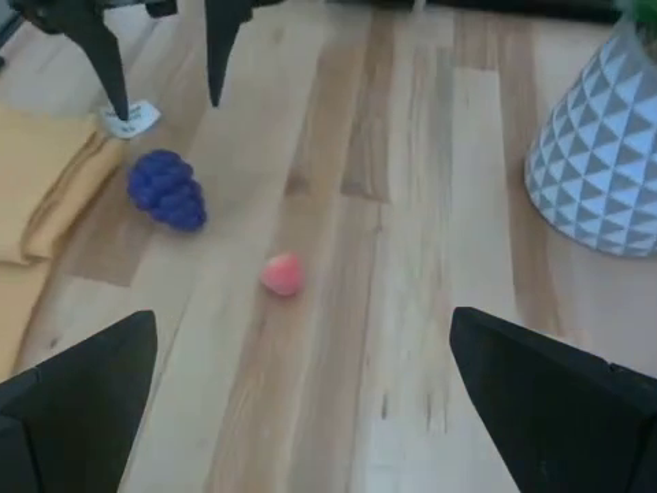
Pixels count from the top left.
1. Does the pink fruit @ x=282, y=274 measure less than 0.5 inches from side to side? True or false?
false
2. Is the breadth of the grapes @ x=166, y=191 smaller than 0.97 inches? True or false?
false
3. Estimate the distance between the camera and the pink fruit @ x=282, y=274. (Unit: inches) Answer in a sentence.
The pink fruit @ x=282, y=274 has a depth from the camera of 11.4 inches.
4. Along the viewing direction, how far away is the grapes @ x=166, y=191 in inches? Answer in a sentence.
Measured from the camera, the grapes @ x=166, y=191 are 12.1 inches away.
